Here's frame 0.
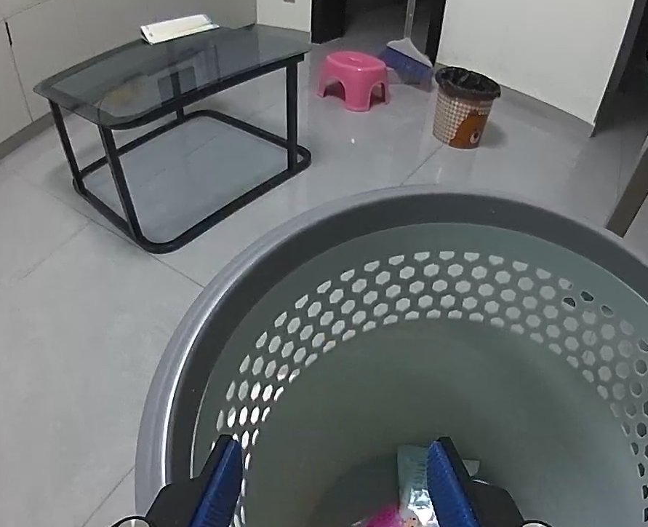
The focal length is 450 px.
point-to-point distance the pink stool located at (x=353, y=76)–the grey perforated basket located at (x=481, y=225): 173cm.
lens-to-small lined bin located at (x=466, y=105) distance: 155cm.
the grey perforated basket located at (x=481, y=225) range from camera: 23cm.
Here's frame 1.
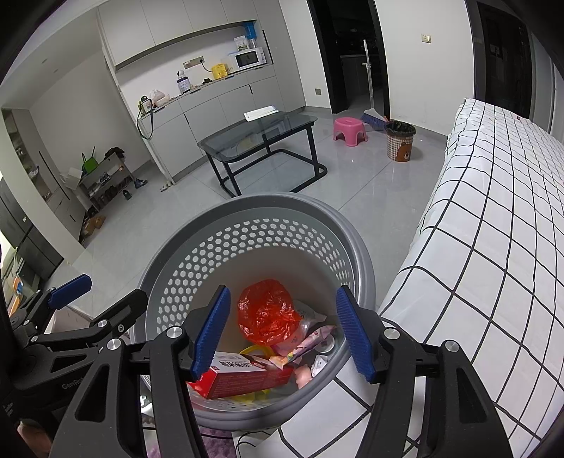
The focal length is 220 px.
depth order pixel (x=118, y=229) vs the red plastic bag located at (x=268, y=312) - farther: Pixel (x=118, y=229).
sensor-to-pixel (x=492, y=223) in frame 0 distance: 23cm.
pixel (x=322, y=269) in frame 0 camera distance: 22cm.
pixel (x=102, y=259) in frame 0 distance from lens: 120cm.
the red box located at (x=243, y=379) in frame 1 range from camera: 20cm.
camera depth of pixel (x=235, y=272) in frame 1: 34cm.
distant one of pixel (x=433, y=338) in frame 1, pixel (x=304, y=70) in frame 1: Pixel (x=304, y=70) in frame 1.
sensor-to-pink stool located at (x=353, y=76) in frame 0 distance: 178cm.
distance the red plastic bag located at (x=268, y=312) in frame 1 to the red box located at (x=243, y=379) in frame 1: 13cm.
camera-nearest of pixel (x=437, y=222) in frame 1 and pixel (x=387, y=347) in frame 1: Pixel (x=387, y=347) in frame 1.
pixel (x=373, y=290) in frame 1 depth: 15cm.
